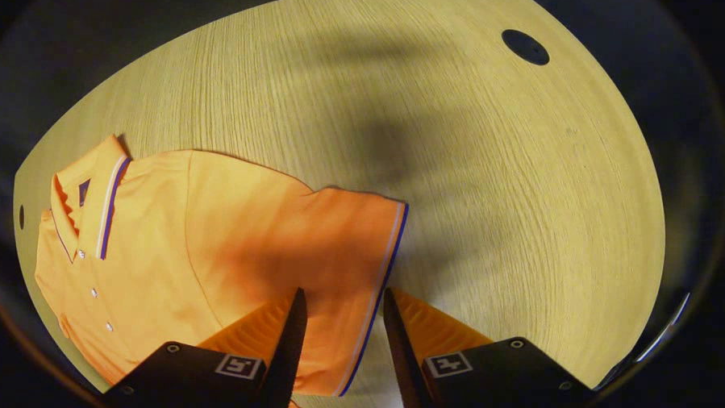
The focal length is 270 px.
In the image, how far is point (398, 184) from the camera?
150mm

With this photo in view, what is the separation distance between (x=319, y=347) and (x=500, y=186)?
6.25 inches

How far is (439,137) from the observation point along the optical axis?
0.505ft

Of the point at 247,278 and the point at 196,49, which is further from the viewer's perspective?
the point at 196,49

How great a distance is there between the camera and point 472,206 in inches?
5.82

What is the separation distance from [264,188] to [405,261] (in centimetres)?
9.7

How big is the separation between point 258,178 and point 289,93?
7.1 centimetres

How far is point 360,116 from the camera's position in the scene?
156 mm

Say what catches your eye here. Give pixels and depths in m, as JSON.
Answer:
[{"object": "sleeve", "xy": [346, 265], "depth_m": 0.143}, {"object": "table", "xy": [467, 152], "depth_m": 0.152}]

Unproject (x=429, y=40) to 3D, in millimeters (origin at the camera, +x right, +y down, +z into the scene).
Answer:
(59, -148, 166)

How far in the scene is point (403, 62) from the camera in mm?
162

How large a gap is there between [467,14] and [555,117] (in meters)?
0.143

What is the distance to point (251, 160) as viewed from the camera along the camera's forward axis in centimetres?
15.1

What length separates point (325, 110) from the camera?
0.511ft

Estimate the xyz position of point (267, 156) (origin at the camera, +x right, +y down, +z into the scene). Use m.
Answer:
(-0.059, -0.034, 0.151)

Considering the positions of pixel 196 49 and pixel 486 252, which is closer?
pixel 486 252

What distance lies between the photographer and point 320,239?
14.5 centimetres
